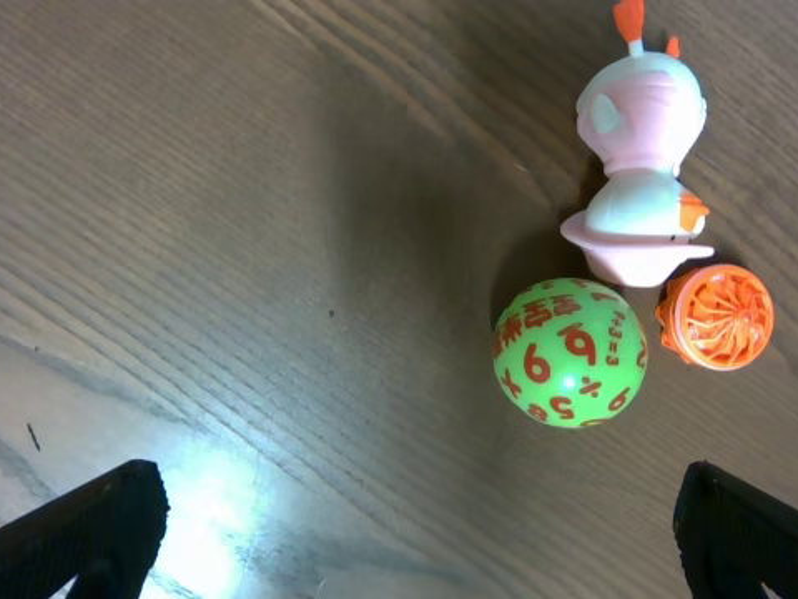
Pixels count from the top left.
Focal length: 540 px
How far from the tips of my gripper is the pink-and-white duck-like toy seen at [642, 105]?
approximately 0.209 m
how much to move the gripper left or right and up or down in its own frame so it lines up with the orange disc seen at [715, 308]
right by 0.148 m; down by 0.046 m
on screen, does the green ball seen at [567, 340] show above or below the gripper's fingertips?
above
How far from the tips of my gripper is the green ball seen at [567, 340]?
approximately 0.132 m
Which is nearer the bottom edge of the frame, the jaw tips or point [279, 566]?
point [279, 566]
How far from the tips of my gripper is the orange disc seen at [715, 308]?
approximately 0.225 m
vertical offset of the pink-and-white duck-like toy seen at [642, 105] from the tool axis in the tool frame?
up by 0.045 m
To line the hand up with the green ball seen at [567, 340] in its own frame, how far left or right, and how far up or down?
right by 0.062 m; down by 0.035 m
